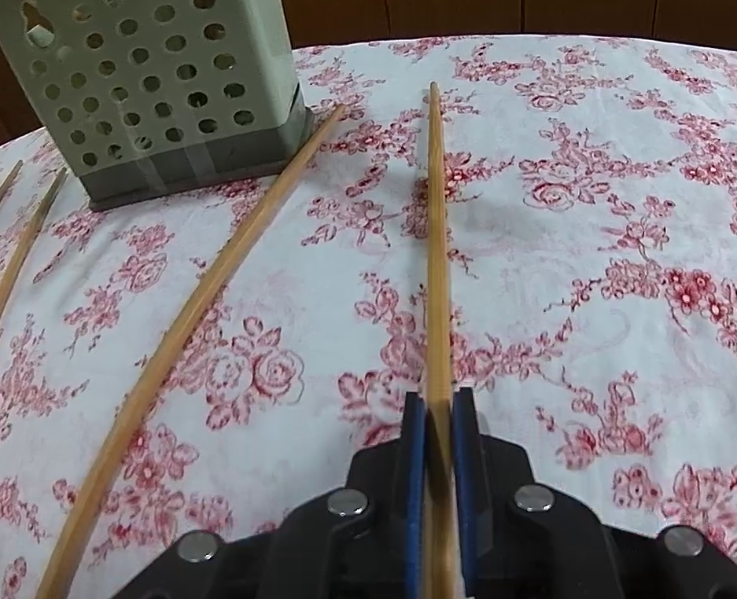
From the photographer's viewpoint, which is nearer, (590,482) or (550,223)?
(590,482)

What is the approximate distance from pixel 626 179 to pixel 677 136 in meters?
0.055

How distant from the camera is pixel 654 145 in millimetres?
196

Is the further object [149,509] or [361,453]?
[149,509]

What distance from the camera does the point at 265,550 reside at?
7.5cm

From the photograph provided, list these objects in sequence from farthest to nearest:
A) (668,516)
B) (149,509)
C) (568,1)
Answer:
(568,1)
(149,509)
(668,516)

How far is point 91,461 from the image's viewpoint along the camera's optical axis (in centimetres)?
14.1

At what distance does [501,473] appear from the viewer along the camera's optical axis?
0.089 meters

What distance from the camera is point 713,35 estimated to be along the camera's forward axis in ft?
3.485

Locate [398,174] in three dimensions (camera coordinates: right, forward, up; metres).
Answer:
(0.012, 0.206, 0.054)

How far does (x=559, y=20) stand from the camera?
1148mm

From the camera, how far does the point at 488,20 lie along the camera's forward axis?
3.871 ft

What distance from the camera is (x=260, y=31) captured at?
0.173 m

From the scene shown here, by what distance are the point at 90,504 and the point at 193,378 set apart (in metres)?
0.058

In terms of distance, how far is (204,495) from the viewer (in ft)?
0.422

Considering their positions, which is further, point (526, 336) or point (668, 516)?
point (526, 336)

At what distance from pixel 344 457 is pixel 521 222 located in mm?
108

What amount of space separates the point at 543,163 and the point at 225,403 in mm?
161

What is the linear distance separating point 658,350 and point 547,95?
0.166 m

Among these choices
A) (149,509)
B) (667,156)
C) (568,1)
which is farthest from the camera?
(568,1)

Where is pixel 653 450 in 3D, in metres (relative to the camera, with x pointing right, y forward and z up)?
(0.077, 0.111, -0.042)

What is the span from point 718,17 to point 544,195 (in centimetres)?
153.3

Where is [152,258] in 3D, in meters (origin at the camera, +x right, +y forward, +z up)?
(-0.097, 0.200, 0.018)
